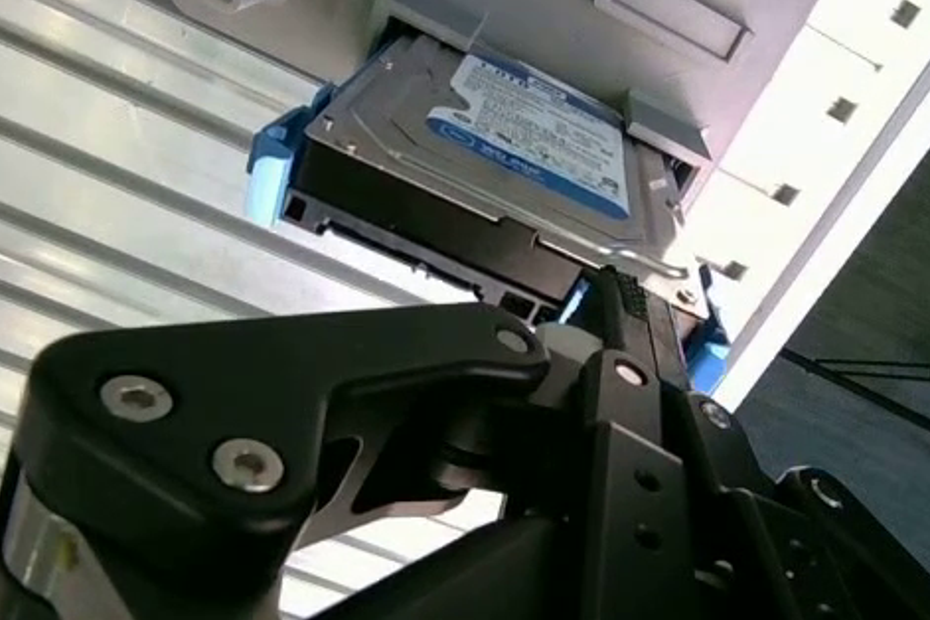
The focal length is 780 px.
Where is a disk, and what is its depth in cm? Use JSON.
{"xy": [498, 139], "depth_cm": 21.2}
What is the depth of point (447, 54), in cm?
25.3
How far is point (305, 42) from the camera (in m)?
0.30
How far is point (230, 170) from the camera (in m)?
0.33
